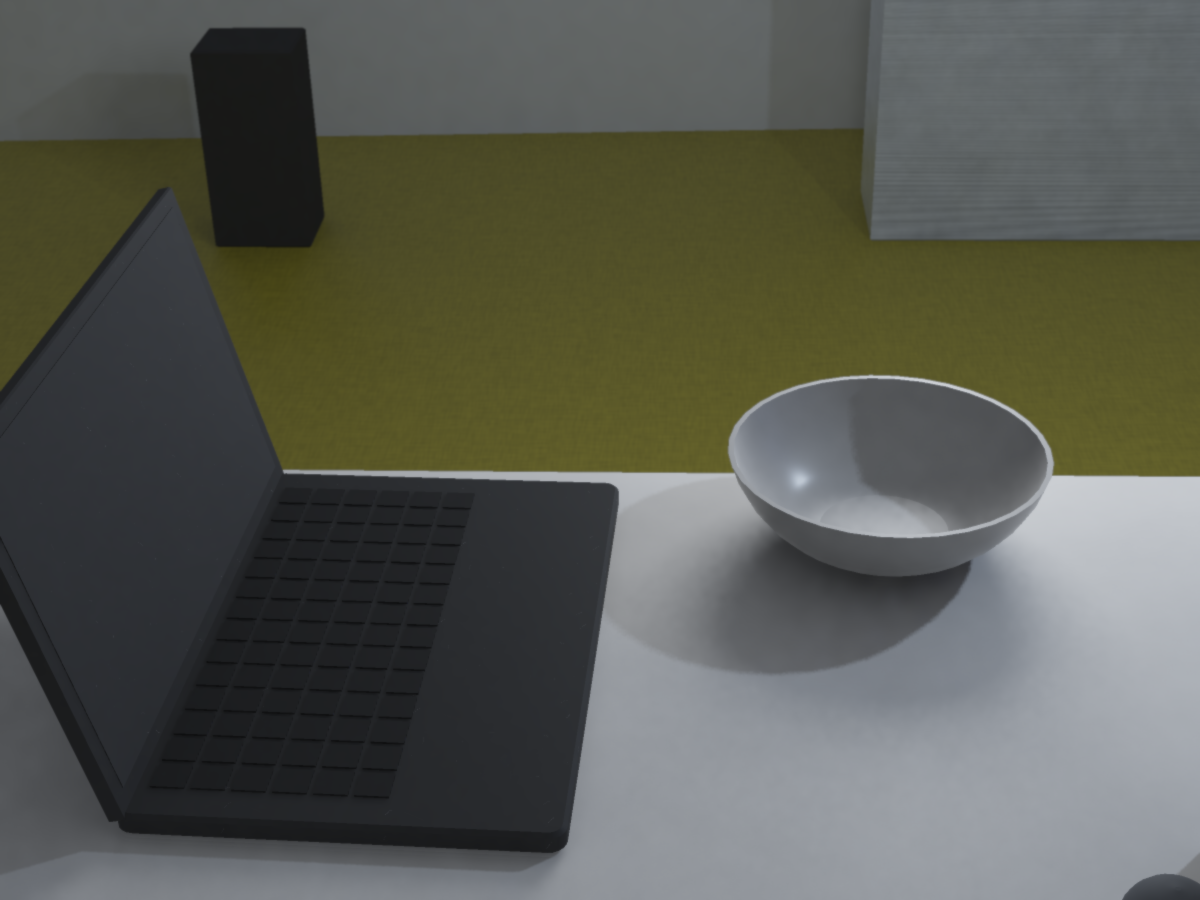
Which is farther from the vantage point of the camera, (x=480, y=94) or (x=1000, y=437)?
(x=480, y=94)

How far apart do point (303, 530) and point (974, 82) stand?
82.07 inches

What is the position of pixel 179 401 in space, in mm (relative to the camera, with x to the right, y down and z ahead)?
(-220, -25, 956)

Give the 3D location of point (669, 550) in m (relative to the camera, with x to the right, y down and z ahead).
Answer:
(0.039, 0.056, 1.022)

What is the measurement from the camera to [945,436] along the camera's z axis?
106.8cm

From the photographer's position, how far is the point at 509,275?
2.920 metres

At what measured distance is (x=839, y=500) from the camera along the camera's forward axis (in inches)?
41.59

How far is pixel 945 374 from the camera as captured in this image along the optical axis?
8.535ft

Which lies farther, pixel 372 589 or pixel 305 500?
pixel 305 500

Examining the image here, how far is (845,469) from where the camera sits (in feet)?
3.518

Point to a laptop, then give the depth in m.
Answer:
[281, 595], 0.968 m

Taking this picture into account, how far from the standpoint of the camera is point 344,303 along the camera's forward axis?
2.842m

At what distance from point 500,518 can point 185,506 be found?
0.596ft

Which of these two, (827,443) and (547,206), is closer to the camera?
(827,443)

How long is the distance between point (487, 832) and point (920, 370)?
1896 millimetres

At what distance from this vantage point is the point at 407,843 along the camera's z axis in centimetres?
81.5

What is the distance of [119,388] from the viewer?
2.924 feet

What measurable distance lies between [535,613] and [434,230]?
219.3 centimetres
